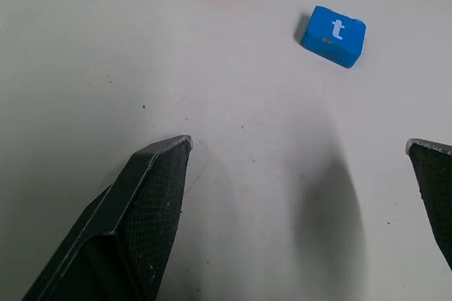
With pixel columns counted from the left edge, is the centre column minus the blue block at pixel column 334, row 36's column positive or negative? Return JSON. -> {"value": "negative"}
If an object at the centre and the blue block at pixel column 334, row 36 were listed from right to left, would the blue block at pixel column 334, row 36 be listed before or after the centre object? Return JSON. -> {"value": "before"}
